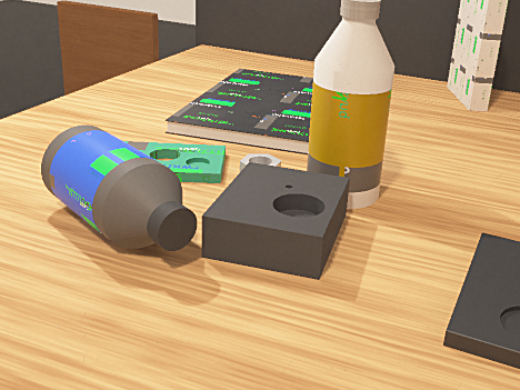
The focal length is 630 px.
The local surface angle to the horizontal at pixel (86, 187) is 66°.
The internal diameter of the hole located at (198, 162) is 0.022 m.
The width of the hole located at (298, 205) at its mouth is 0.037 m.
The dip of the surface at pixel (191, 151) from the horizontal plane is 0°.
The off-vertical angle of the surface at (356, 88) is 0°.
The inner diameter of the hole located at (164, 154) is 0.028 m.
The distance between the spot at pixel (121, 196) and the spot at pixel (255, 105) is 0.325 m.
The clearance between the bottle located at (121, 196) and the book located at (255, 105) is 0.138 m.
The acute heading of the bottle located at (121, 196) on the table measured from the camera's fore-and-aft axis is 42°.
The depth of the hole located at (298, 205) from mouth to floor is 0.013 m.
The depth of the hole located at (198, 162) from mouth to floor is 0.004 m.
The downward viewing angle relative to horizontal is 26°.
